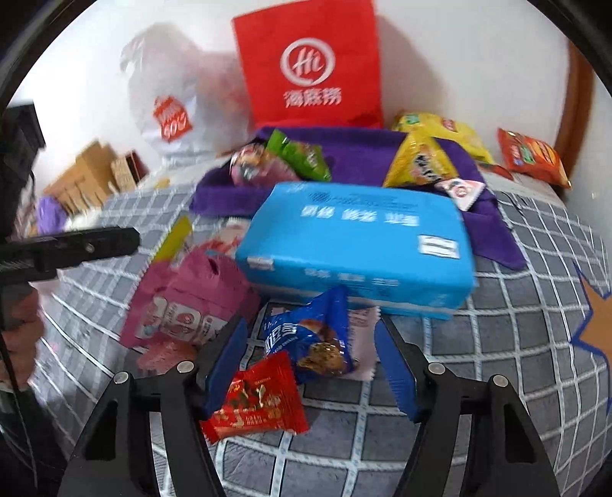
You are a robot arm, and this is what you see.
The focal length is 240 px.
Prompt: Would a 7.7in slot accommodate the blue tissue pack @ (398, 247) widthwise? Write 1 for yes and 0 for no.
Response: 1

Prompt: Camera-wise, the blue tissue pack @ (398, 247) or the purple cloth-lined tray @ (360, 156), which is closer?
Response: The blue tissue pack is closest.

